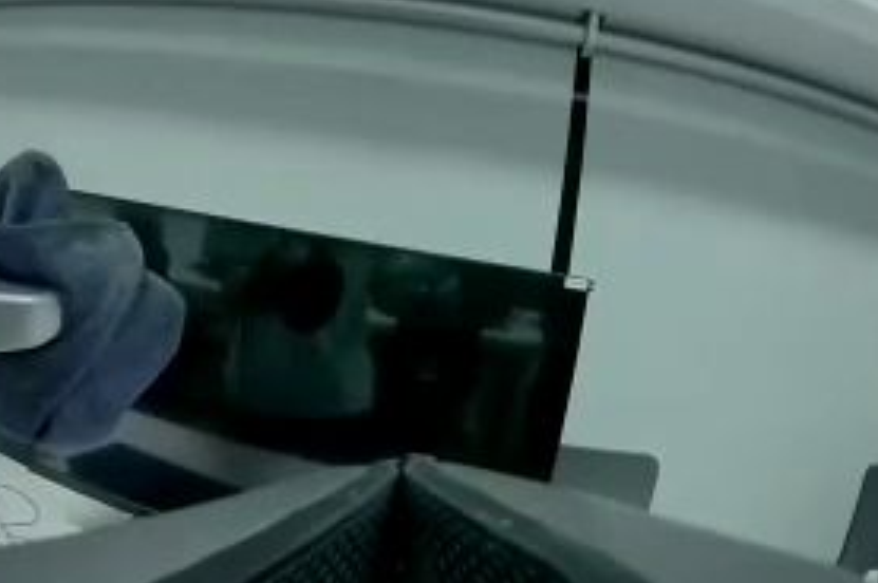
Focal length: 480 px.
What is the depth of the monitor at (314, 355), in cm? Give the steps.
Physical span ≈ 22.8 cm
Edges: (298, 458), (334, 239)
Span in pixels = √((334 − 298)² + (458 − 239)²) = 222 px
Depth = focal length × physical span / span in pixels = 480 × 22.8 / 222 = 49.3 cm
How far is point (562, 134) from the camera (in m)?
0.922
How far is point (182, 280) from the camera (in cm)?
47.8
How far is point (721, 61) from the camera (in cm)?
89.1
